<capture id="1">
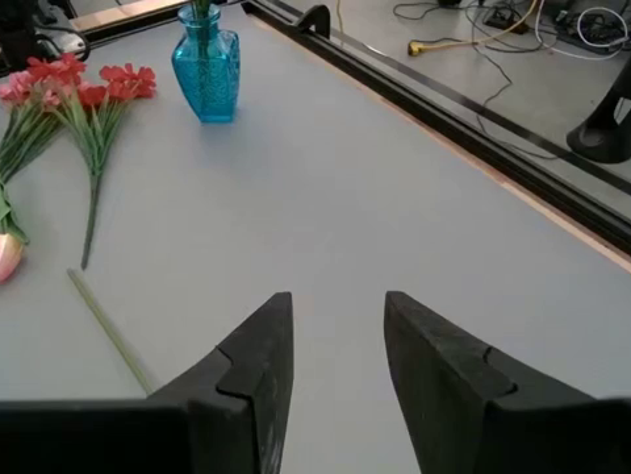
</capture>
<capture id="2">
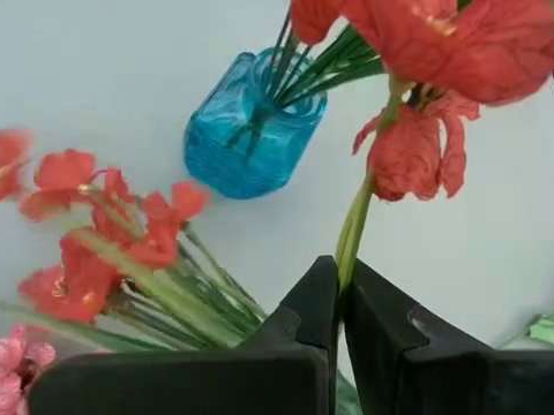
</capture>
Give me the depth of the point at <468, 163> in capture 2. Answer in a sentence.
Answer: The z-distance from the camera to the point at <468, 163> in capture 2 is 448 mm.
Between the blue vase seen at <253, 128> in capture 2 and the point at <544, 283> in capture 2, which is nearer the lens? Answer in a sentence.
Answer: Out of the point at <544, 283> in capture 2 and the blue vase seen at <253, 128> in capture 2, closest to the camera is the blue vase seen at <253, 128> in capture 2.
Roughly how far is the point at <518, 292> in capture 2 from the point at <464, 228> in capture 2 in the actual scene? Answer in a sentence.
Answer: A straight line from the point at <518, 292> in capture 2 to the point at <464, 228> in capture 2 would be 111 mm long.
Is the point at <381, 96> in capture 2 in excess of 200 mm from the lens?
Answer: yes
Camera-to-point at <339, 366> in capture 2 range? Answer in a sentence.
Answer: From the lens, the point at <339, 366> in capture 2 is about 313 mm away.
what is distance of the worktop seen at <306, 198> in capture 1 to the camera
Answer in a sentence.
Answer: The distance between the lens and the worktop seen at <306, 198> in capture 1 is 456 mm.
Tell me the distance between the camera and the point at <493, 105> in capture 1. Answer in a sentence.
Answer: The point at <493, 105> in capture 1 has a depth from the camera of 2381 mm.
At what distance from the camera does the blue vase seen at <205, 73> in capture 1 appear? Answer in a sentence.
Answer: The depth of the blue vase seen at <205, 73> in capture 1 is 487 mm.
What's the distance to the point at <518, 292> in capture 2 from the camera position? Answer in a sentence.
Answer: The camera sees the point at <518, 292> in capture 2 at a depth of 431 mm.
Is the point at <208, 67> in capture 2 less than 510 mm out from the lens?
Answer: yes
